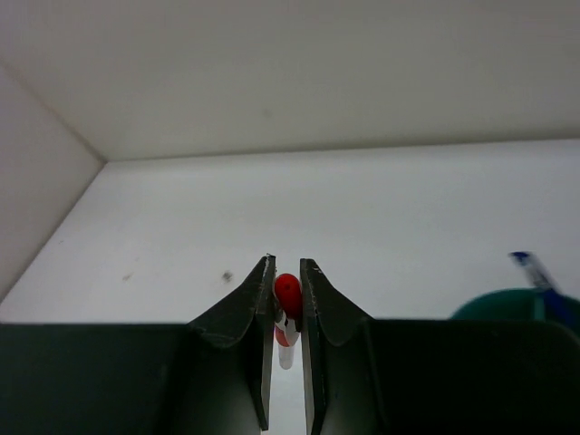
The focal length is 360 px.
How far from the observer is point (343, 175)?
567mm

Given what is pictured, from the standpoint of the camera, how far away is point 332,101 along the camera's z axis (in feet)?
1.777

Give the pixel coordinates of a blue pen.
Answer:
[535, 270]

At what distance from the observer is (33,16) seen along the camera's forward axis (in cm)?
57.9

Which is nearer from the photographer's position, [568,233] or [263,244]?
[568,233]

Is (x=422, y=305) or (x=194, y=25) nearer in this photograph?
(x=422, y=305)

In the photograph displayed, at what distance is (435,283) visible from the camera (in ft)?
1.347

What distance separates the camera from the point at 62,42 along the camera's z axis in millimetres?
606

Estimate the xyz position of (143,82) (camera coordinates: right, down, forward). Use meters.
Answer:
(-0.254, -0.236, 0.630)

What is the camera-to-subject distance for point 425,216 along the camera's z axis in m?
0.469

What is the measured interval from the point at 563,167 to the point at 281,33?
400 mm

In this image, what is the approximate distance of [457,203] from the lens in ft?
1.522

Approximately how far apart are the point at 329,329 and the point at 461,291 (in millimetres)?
375

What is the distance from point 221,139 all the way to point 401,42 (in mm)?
375

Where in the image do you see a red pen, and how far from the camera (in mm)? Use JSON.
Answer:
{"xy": [288, 292], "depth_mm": 121}

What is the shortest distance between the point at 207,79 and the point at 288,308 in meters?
0.539

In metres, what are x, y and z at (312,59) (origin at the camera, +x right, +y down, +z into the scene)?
(0.035, -0.217, 0.494)

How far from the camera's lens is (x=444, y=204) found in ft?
1.544

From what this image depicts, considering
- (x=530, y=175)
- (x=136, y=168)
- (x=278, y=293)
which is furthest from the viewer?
(x=136, y=168)
